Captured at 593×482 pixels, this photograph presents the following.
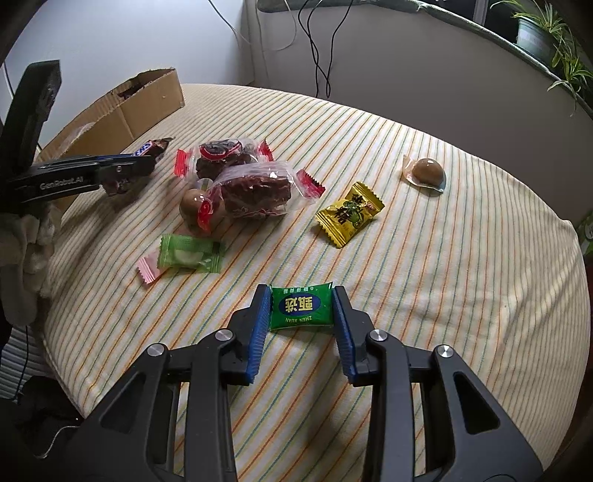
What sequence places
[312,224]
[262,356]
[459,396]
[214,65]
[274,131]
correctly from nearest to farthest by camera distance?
[459,396]
[262,356]
[312,224]
[274,131]
[214,65]

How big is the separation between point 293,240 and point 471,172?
19.3 centimetres

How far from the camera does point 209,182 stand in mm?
147

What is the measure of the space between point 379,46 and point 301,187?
48.9 cm

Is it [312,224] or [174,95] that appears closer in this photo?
[312,224]

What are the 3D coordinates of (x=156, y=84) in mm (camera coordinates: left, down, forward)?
(185, -195, 207)

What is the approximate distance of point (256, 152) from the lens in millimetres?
162

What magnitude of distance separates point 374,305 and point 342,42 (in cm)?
56.7

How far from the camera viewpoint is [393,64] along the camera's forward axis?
0.377 m

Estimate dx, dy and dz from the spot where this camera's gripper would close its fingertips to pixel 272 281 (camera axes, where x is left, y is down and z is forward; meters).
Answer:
(0.016, -0.008, 0.002)

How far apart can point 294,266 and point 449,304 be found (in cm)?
10.1

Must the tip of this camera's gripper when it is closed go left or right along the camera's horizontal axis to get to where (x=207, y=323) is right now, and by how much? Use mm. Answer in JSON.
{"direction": "left", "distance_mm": 53}

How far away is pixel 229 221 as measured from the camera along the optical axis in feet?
0.502

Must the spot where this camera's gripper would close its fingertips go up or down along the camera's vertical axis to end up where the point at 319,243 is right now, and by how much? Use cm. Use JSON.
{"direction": "up", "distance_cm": 3.0}

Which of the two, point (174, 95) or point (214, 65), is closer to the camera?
point (174, 95)

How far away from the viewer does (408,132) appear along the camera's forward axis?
0.214 metres

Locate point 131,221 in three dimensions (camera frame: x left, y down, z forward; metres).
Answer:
(0.143, -0.009, 0.157)

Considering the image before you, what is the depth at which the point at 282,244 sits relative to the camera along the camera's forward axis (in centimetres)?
14.5

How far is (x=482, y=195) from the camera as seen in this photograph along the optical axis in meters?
0.159

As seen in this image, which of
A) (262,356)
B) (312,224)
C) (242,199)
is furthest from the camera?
(312,224)

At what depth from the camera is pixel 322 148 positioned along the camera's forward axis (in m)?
0.195

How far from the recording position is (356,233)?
0.479 feet

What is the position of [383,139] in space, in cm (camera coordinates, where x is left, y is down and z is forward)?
(-8.5, -9.3, 20.3)

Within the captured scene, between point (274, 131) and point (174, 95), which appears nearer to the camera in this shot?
point (274, 131)

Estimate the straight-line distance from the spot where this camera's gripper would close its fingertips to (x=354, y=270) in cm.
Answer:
3.6

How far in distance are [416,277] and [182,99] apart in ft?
1.174

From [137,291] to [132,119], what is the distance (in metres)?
0.228
